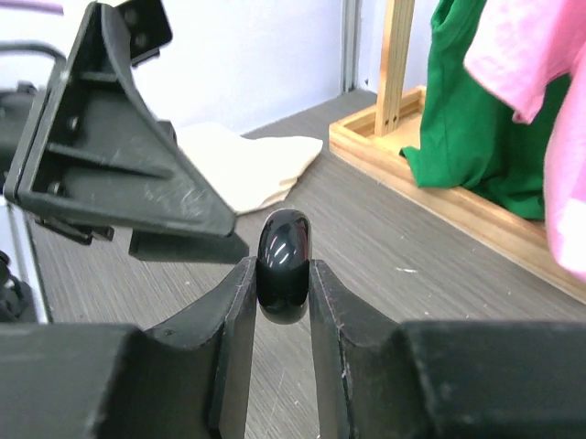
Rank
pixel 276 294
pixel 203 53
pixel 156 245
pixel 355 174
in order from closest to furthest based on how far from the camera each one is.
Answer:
pixel 276 294, pixel 156 245, pixel 355 174, pixel 203 53

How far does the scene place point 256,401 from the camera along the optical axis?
0.334 meters

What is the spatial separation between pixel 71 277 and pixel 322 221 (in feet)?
1.116

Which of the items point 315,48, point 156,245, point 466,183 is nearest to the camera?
point 156,245

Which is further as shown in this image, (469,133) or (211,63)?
(211,63)

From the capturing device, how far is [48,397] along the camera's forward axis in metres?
0.030

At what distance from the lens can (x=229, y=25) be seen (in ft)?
2.101

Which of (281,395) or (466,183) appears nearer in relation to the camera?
(281,395)

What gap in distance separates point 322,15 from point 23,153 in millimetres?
743

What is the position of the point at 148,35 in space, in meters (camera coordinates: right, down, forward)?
(-0.088, -0.120, 0.226)

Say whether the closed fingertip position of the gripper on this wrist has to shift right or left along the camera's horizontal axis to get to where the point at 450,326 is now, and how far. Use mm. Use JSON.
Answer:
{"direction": "right", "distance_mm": 18}

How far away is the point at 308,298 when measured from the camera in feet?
0.476

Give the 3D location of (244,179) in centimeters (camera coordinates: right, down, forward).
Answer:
(-6.2, -6.4, 52.1)

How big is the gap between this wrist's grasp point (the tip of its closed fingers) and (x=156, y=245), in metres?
0.112

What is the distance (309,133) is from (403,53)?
213 millimetres

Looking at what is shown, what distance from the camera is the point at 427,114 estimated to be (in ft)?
1.409

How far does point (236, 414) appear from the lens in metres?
0.090

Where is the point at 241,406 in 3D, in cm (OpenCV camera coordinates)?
(-1.3, 5.1, 10.0)

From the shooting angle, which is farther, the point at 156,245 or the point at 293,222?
the point at 156,245

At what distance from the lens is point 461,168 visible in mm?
438

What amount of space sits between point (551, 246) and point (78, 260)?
1.827ft

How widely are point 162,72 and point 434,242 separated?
1.714 feet

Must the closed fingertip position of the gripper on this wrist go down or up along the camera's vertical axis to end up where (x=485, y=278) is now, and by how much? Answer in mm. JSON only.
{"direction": "down", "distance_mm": 46}

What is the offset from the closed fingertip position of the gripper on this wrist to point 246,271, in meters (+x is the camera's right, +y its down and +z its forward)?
(-0.012, -0.001, -0.023)

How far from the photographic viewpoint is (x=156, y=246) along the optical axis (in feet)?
0.743

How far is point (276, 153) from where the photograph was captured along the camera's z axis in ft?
1.799

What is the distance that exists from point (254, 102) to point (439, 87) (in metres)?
0.445
